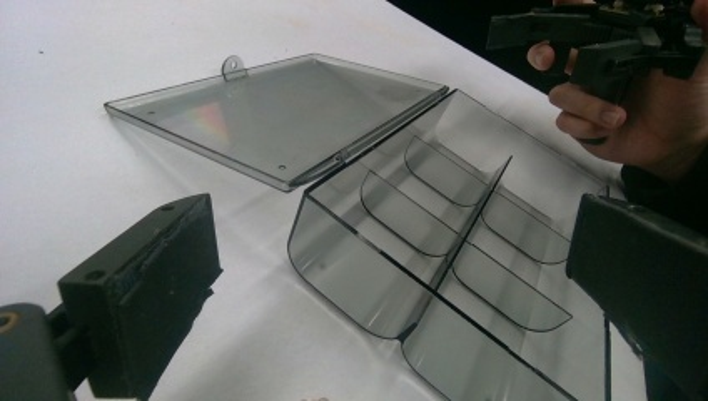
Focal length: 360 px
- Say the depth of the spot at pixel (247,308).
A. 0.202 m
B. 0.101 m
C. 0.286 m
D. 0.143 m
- D
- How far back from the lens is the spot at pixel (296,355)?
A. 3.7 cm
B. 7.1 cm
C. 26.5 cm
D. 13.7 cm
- D
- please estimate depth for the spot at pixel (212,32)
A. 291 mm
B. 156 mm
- A
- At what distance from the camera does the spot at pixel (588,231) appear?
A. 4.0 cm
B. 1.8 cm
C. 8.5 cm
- C
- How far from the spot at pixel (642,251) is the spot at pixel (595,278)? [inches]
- 0.5 in
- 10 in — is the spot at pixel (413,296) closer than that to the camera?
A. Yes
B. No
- A
